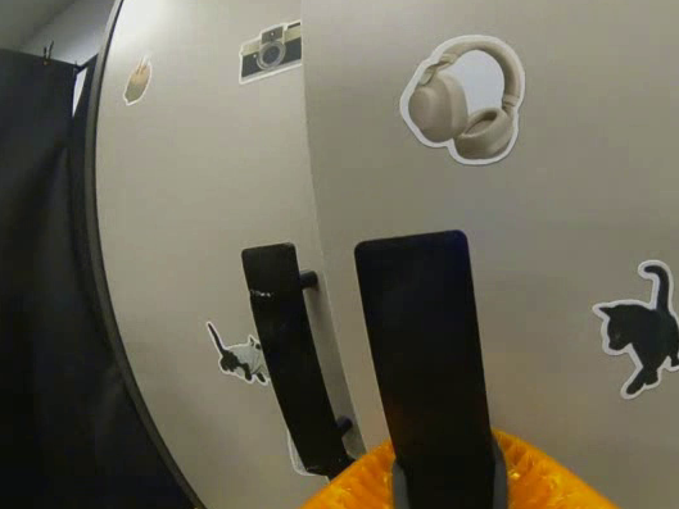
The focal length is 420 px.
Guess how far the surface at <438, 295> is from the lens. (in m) 0.100 m
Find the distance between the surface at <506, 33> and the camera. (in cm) 11.5 cm
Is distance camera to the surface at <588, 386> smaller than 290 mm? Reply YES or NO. YES
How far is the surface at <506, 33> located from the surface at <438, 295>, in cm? 10.5 cm
